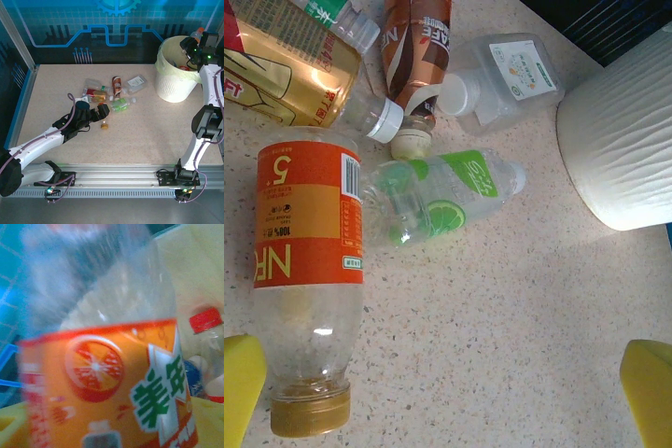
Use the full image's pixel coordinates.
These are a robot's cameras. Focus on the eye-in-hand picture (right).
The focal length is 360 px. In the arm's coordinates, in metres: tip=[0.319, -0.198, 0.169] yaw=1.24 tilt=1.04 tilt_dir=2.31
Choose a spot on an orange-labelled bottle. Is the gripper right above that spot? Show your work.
Orange-labelled bottle: at (308, 271)
Spot straight below the gripper: (293, 360)
Gap right in the picture ≈ -0.004 m
Gap up in the picture ≈ 0.041 m
Picture right, in the arm's axes = (cos(yaw), sin(yaw)) = (cos(1.24), sin(1.24)) = (0.325, 0.946)
Picture up, in the arm's axes = (-sin(yaw), cos(yaw)) = (-0.946, 0.325)
Move = gap right × picture right + gap up × picture up = -0.004 × (0.325, 0.946) + 0.041 × (-0.946, 0.325) = (-0.040, 0.010) m
Target = tip + move = (0.319, -0.198) + (-0.040, 0.010) = (0.279, -0.188) m
Length of the move = √((-0.040)² + 0.010²) = 0.041 m
Lined up (within 0.02 m)? 0.041 ≥ 0.02, so no
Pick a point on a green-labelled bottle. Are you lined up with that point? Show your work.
Green-labelled bottle: at (442, 195)
Spot straight below the gripper: (293, 360)
Gap right in the picture ≈ 0.076 m
Gap up in the picture ≈ 0.105 m
Picture right, in the arm's axes = (cos(yaw), sin(yaw)) = (cos(1.24), sin(1.24)) = (0.325, 0.946)
Picture up, in the arm's axes = (-sin(yaw), cos(yaw)) = (-0.946, 0.325)
Move = gap right × picture right + gap up × picture up = 0.076 × (0.325, 0.946) + 0.105 × (-0.946, 0.325) = (-0.075, 0.106) m
Target = tip + move = (0.319, -0.198) + (-0.075, 0.106) = (0.244, -0.092) m
Length of the move = √((-0.075)² + 0.106²) = 0.130 m
Lined up (within 0.02 m)? 0.130 ≥ 0.02, so no
